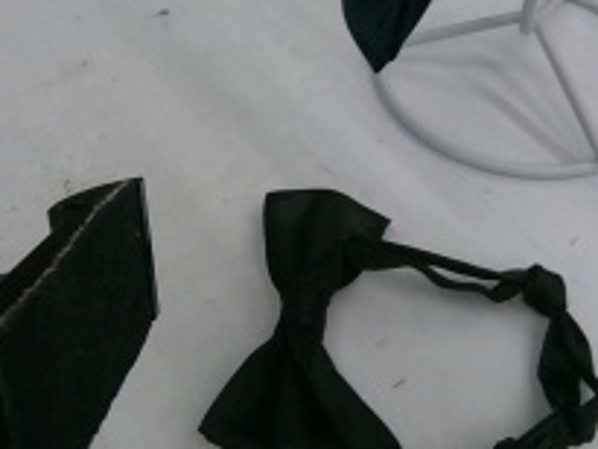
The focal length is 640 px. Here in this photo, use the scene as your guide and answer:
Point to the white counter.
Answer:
(18, 13)

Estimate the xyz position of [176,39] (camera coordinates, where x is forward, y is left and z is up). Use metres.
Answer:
(0.311, 0.060, 0.091)

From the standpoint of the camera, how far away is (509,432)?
0.195 m

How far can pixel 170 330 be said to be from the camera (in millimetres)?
222

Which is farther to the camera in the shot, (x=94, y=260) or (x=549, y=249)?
(x=549, y=249)

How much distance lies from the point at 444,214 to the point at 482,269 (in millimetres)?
37

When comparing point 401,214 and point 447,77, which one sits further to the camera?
point 447,77

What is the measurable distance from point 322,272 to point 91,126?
0.435 ft

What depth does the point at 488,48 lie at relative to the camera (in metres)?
0.299

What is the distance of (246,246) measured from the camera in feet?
0.788

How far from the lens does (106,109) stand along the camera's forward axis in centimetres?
28.6

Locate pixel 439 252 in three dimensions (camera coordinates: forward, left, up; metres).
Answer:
(0.234, -0.052, -0.010)

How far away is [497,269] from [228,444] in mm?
111

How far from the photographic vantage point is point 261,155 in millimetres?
266

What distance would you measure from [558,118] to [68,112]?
0.217m

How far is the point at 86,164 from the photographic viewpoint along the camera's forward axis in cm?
26.8

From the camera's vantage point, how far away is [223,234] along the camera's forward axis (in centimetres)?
24.4

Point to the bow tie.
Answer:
(369,374)

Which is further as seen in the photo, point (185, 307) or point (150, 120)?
point (150, 120)
